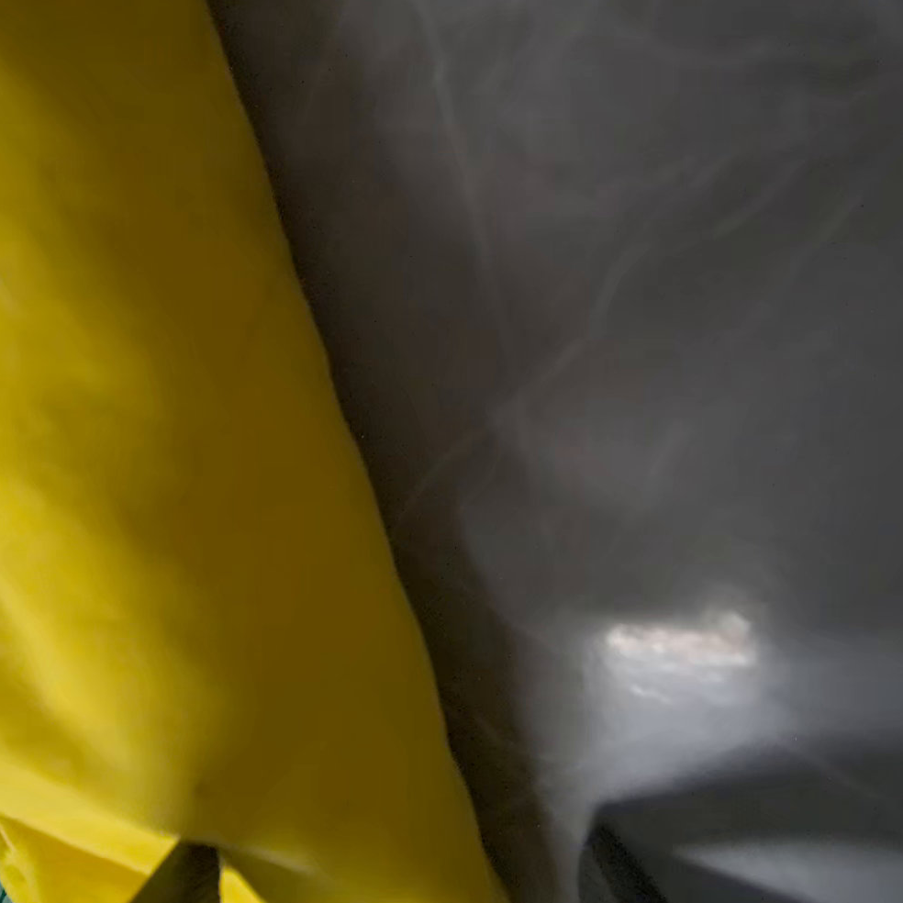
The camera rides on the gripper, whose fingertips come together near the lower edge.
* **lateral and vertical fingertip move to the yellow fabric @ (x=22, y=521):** Left 4 centimetres / up 6 centimetres
